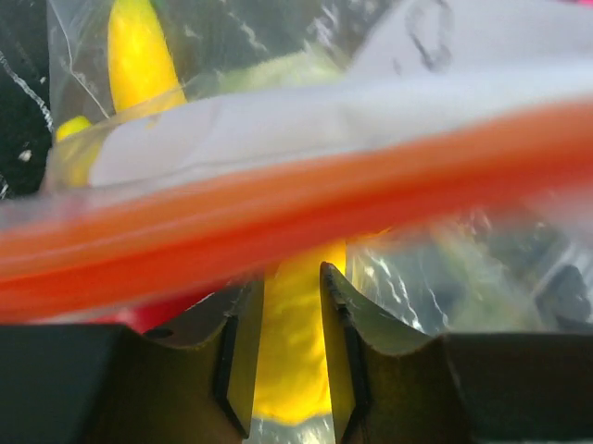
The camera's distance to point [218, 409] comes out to 7.4 cm.
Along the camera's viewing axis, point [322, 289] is 14.7 cm out.
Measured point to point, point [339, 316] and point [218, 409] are 3.8 cm apart.
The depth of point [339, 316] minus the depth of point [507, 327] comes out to -26.6 cm.
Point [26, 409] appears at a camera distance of 3.0 cm.
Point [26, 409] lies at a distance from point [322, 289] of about 12.2 cm.
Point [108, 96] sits 20.6 cm from the camera.
